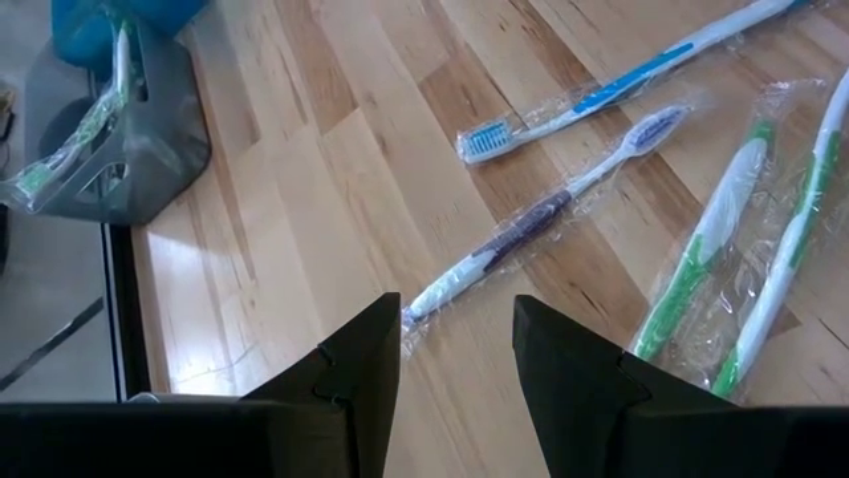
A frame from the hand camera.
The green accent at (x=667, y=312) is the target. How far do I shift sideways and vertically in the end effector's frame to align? Right by 9.8 cm and down by 4.0 cm.
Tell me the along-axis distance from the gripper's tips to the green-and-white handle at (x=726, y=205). 8.8 cm.
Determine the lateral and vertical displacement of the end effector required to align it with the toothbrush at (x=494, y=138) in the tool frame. Right by 2.7 cm and up by 2.7 cm.
